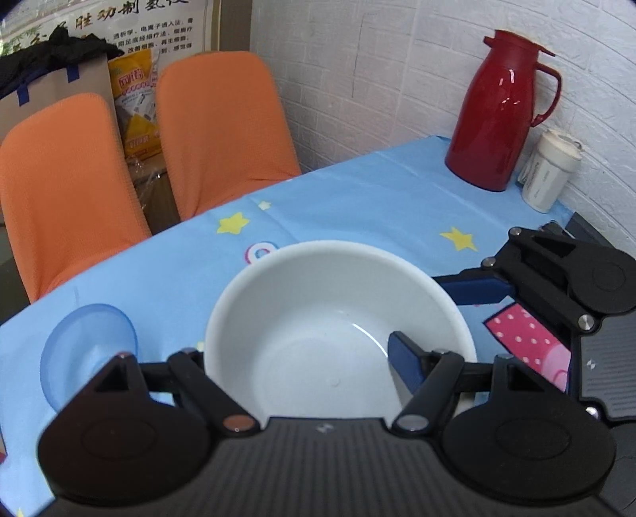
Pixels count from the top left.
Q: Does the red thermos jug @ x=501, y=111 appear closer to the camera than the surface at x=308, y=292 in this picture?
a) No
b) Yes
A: a
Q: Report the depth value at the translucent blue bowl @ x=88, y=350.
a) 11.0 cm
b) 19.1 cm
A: b
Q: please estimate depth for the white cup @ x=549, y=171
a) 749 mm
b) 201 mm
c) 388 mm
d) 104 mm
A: c
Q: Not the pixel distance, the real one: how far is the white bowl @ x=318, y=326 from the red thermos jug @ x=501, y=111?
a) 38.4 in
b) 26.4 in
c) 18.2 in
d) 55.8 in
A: c
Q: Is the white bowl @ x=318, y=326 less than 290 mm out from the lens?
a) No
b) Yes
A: b
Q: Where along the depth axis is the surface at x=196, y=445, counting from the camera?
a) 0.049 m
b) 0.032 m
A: a
